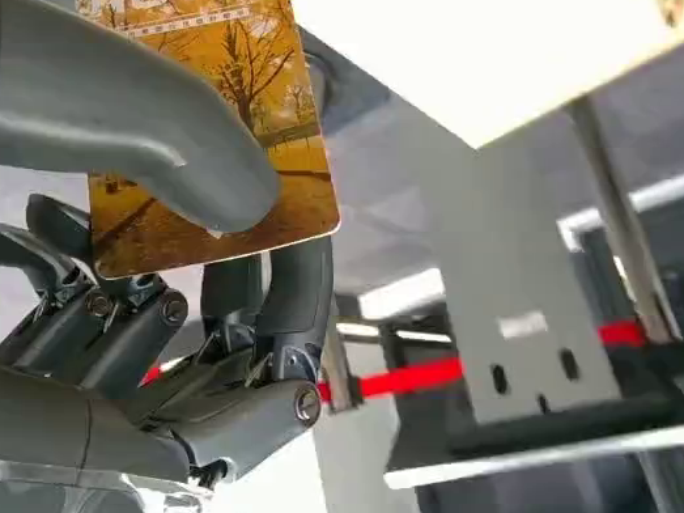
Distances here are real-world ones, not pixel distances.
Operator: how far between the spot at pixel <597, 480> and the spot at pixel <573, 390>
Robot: 115.8 in
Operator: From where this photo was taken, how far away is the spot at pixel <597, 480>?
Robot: 133.7 in
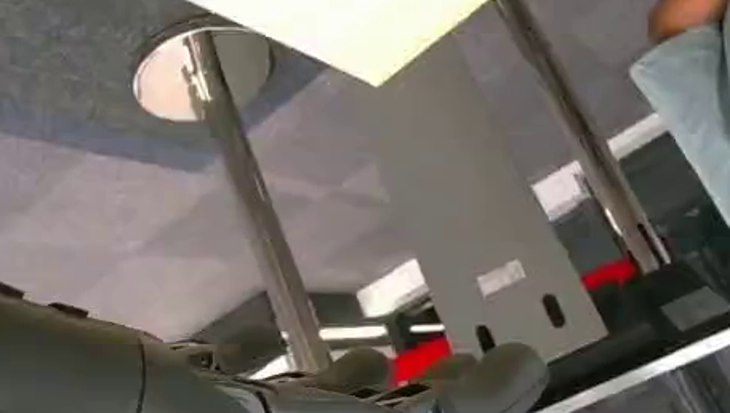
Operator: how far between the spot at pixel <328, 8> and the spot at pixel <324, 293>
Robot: 129.7 in
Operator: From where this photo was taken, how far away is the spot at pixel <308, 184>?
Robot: 100.1 in
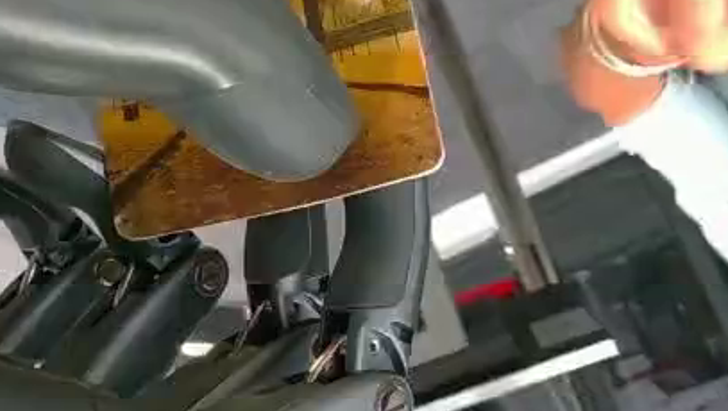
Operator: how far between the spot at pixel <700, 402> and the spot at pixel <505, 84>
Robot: 67.8 in
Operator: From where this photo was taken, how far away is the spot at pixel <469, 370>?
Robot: 36.9 in
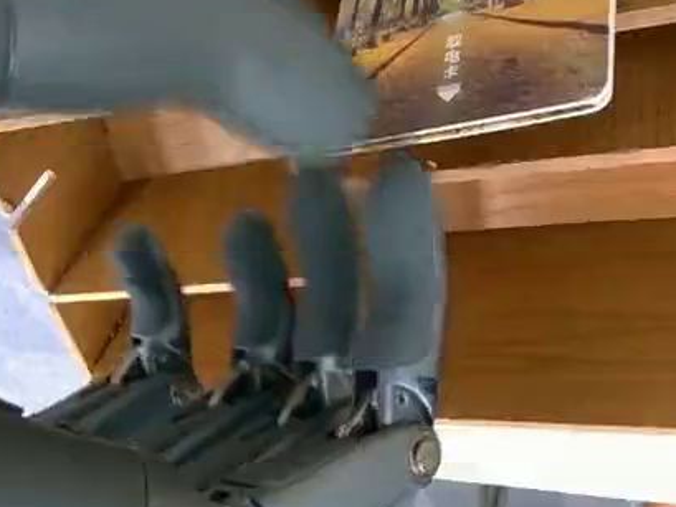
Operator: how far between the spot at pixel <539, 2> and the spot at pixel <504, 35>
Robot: 0.3 in
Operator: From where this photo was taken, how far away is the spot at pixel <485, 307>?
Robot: 7.5 in
